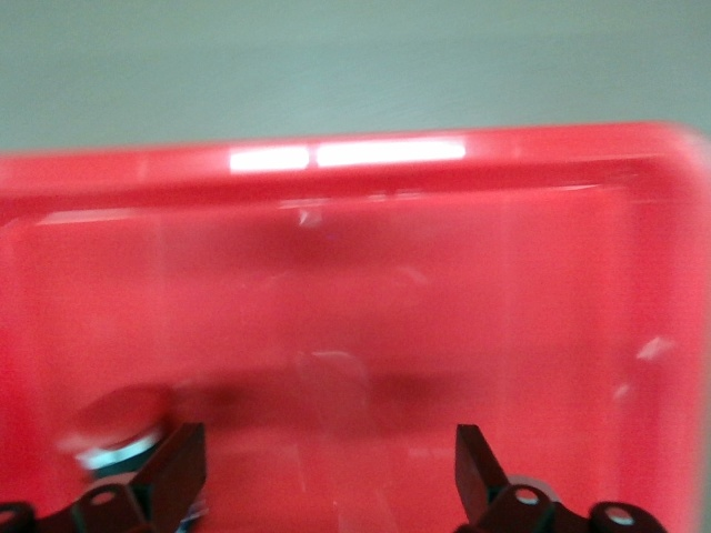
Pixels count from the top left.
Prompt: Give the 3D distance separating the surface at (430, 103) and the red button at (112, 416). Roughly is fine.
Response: 202 mm

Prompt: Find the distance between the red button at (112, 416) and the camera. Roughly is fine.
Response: 196 mm

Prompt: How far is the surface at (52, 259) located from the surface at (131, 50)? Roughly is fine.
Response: 97 mm

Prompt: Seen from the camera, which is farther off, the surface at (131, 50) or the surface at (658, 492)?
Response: the surface at (658, 492)

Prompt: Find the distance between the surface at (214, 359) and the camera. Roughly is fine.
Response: 202 mm

